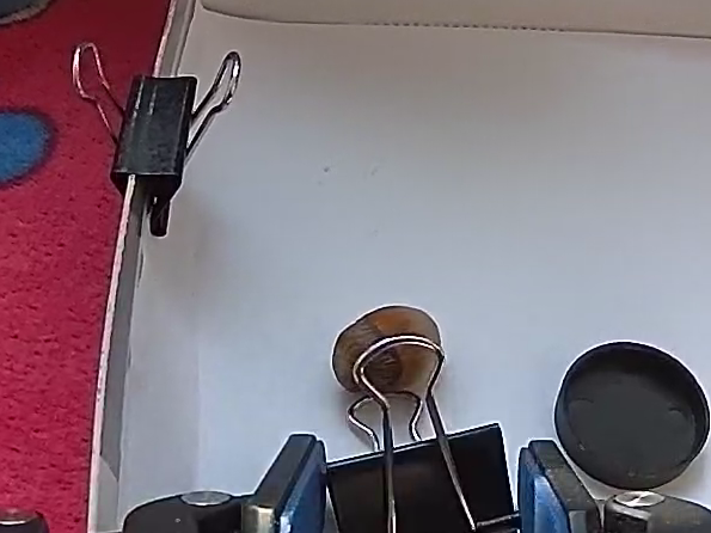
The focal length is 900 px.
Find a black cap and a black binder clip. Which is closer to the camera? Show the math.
Black cap: at (627, 416), depth ≈ 18.7 cm
Black binder clip: at (429, 496), depth ≈ 15.1 cm
Compare the depths: 15.1 < 18.7
Closer to the camera: black binder clip
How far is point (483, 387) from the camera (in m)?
0.195
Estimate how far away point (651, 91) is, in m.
0.273
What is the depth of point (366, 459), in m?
0.152
